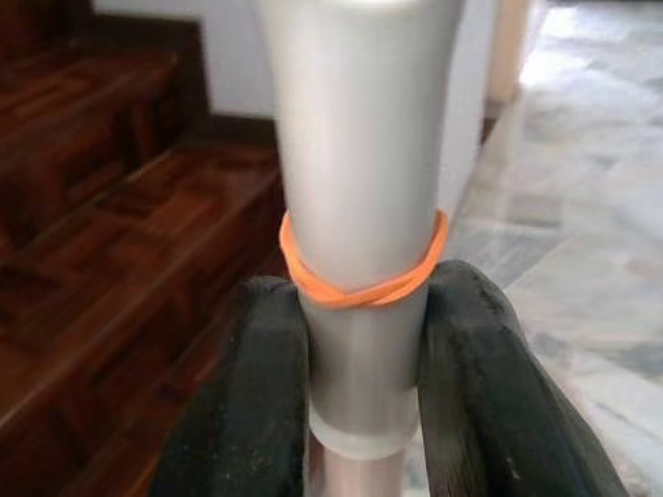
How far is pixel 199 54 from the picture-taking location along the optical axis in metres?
0.973

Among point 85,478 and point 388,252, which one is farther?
point 85,478

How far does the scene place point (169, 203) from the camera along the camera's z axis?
902 mm

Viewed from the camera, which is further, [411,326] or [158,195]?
[158,195]

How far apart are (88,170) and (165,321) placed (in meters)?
0.290

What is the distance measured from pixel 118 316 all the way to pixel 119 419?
5.83 inches

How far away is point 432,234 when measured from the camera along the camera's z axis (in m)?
0.075

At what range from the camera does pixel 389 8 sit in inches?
2.72

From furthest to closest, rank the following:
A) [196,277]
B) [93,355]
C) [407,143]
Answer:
[196,277] → [93,355] → [407,143]

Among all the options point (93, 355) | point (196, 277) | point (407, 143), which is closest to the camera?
point (407, 143)

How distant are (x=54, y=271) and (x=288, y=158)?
816mm

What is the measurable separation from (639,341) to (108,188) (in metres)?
1.032

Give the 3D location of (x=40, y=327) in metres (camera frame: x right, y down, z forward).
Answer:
(-0.378, 0.103, 0.712)

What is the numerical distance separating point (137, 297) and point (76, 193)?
0.790 feet

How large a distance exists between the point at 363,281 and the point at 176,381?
0.804 m

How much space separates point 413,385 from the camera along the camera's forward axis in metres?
0.095

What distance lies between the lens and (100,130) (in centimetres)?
89.2

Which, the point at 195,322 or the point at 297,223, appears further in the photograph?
the point at 195,322

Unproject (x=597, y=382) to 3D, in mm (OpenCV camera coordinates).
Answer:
(487, 246, 1022)

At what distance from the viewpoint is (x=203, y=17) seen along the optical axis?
0.928 meters

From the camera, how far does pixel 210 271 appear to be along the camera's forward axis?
854 mm

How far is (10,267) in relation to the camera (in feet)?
2.604

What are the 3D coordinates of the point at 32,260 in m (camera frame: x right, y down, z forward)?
(-0.435, 0.018, 0.801)
